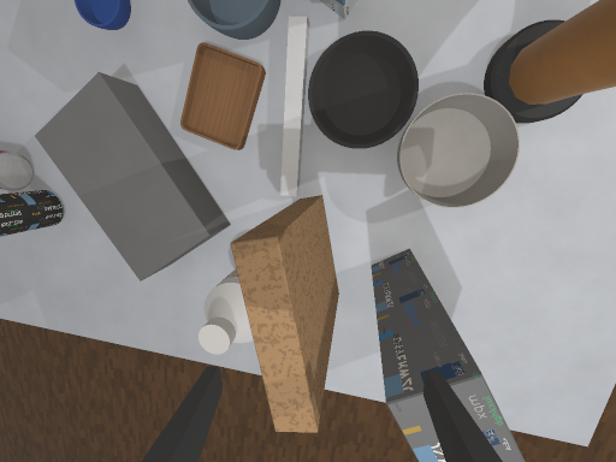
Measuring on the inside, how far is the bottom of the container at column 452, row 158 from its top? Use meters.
roughly 0.050m
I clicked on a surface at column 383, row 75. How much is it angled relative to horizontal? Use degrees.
roughly 0°
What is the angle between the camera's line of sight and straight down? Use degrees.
roughly 17°
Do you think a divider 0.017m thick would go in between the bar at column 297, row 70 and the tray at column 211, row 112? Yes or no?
yes
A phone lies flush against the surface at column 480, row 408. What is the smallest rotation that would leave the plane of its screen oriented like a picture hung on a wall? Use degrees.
roughly 90°
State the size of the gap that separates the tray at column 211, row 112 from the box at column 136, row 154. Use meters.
roughly 0.024m
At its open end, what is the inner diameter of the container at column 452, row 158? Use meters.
roughly 0.104m
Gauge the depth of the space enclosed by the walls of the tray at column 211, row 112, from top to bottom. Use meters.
roughly 0.011m
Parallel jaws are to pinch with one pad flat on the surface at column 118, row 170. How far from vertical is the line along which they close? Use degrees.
roughly 0°
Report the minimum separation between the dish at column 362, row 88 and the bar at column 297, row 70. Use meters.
roughly 0.009m
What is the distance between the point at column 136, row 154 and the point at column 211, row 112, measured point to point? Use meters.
roughly 0.101m
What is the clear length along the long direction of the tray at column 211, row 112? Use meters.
roughly 0.096m
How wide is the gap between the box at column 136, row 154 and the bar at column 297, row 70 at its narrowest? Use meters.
roughly 0.086m
